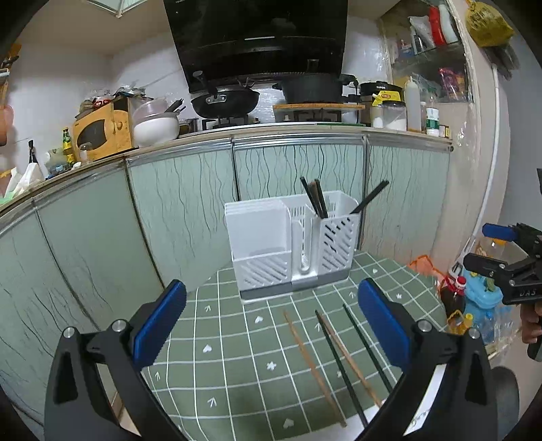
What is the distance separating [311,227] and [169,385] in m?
0.361

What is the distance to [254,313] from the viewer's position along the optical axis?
373 mm

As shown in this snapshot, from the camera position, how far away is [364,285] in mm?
98

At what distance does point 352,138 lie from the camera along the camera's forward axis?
0.624 m

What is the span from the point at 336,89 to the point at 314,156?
0.417 meters

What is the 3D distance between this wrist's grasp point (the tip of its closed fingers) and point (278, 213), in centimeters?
22.6

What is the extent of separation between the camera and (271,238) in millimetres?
363

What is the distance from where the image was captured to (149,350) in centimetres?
6.2

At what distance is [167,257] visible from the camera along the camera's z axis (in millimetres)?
845

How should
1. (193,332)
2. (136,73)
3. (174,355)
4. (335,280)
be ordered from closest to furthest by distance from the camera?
(174,355) → (193,332) → (335,280) → (136,73)

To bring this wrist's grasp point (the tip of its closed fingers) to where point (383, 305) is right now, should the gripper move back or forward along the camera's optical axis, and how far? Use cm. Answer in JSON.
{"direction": "back", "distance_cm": 5.3}

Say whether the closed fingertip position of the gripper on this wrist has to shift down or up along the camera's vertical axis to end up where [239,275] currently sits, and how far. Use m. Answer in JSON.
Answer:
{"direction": "down", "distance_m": 0.057}

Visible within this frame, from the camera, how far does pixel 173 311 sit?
0.088 m

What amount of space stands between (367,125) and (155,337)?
1.116 meters

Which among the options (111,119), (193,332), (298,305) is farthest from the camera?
(111,119)

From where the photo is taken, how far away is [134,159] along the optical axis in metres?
0.658

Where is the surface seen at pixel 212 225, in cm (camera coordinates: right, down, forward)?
(-22.0, 0.4, 77.3)

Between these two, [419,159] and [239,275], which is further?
[419,159]

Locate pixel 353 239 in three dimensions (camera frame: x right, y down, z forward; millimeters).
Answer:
(162, 29, 386)

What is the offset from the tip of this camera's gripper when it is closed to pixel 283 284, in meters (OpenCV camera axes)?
(0.025, 0.082, 0.265)

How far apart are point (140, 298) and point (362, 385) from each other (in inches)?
34.22

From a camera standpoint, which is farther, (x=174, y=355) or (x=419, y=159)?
(x=419, y=159)

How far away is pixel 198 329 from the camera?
336 mm

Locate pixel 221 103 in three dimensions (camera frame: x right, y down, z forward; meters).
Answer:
(-0.204, -0.505, 0.747)

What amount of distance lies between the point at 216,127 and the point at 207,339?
0.891 meters

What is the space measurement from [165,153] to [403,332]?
788 mm
